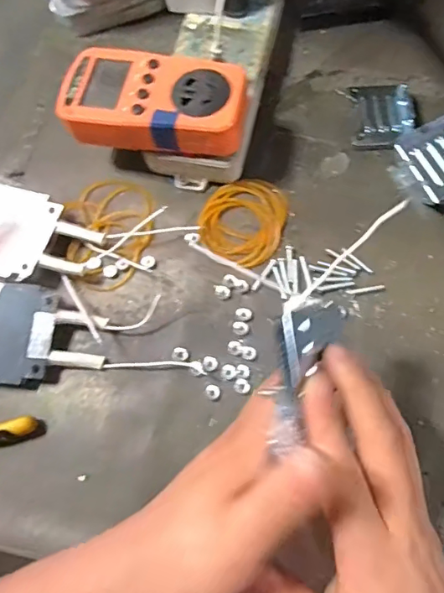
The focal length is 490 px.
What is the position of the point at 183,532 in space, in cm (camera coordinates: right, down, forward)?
(-1.4, 9.1, 20.1)

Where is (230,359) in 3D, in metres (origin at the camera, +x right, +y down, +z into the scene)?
(0.007, 0.042, 0.338)

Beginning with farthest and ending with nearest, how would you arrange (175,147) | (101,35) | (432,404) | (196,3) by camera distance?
(101,35)
(196,3)
(175,147)
(432,404)

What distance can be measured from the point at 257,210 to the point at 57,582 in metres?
0.26

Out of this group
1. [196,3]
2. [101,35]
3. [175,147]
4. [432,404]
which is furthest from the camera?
[101,35]

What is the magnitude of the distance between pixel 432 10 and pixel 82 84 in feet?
1.03

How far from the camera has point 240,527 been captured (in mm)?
188

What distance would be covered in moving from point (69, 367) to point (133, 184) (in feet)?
0.49

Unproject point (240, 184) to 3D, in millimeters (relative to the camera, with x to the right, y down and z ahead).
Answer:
(15, -89, 379)

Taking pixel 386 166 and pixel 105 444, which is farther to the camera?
pixel 386 166

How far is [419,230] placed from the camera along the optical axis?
13.88 inches

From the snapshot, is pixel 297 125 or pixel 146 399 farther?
pixel 297 125

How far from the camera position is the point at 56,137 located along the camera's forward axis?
42.4 cm

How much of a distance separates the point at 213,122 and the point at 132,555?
0.820 feet

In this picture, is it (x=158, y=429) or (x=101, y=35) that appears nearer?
(x=158, y=429)

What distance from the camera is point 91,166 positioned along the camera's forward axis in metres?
0.41

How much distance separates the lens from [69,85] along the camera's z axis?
13.89 inches

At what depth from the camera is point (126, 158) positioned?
393mm

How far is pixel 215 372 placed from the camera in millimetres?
336

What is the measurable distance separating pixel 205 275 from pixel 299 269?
0.07m

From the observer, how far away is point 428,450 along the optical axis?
30.7cm

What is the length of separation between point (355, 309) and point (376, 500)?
0.15m

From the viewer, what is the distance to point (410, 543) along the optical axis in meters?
0.20
